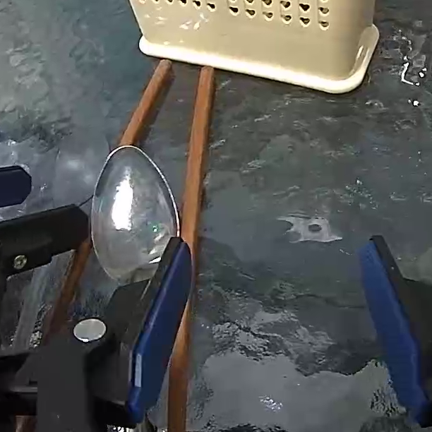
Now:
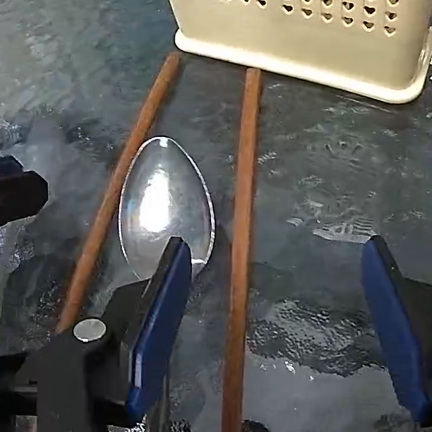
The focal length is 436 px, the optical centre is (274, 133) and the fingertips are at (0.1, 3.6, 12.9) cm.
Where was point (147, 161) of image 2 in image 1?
[115, 168]
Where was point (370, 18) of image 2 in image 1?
[305, 14]
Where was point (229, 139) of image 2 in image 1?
[184, 133]
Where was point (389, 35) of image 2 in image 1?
[324, 29]
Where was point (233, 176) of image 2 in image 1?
[186, 164]
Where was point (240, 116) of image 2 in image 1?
[194, 110]
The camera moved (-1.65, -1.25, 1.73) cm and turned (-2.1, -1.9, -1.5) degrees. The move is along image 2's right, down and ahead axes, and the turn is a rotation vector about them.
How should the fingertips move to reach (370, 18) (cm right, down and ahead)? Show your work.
Same point in image 1: (305, 14)
Lens distortion: small
With the camera's turn undone = (305, 14) rotated by (2.1, 1.9, 1.5) degrees = (323, -3)
Disparity in x = 323 − 370 = -47 px
Pixels from centre = 323 − 274 = 49 px
Depth = (focal length × move right − pixels from centre × move ahead) / disparity = (436 × (-1.65) − 49 × 1.73) / (-47) = (-719.4 − 84.77) / (-47) = -804.17 / (-47) = 17.1 cm
Right of the camera ≈ 3.9 cm
Down from the camera ≈ -4.7 cm
Offset = (right, down, depth) − fingertips = (3.9, -4.7, 17.1) − (0.1, 3.6, 12.9) = (3.8, -8.3, 4.2) cm
Is that point where the fingertips would close? no
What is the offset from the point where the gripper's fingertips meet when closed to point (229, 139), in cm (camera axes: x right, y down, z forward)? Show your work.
Same point in image 1: (184, 133)
Lens distortion: small
With the camera's turn undone = (184, 133) rotated by (2.1, 1.9, 1.5) degrees = (199, 115)
Disparity in x = 199 − 229 = -30 px
Pixels from centre = 199 − 274 = -75 px
Depth = (focal length × move right − pixels from centre × move ahead) / disparity = (436 × (-1.65) − (-75) × 1.73) / (-30) = (-719.4 − (-129.75)) / (-30) = -589.65 / (-30) = 19.7 cm
Right of the camera = (x − centre x) × depth / focal length = (229 − 274) × 19.7 / 436 = -2.0 cm
Down from the camera = (y − centre y) × depth / focal length = (139 − 133) × 19.7 / 436 = 0.3 cm
Offset = (right, down, depth) − fingertips = (-2.0, 0.3, 19.7) − (0.1, 3.6, 12.9) = (-2.1, -3.3, 6.8) cm
Is that point where the fingertips would close? no
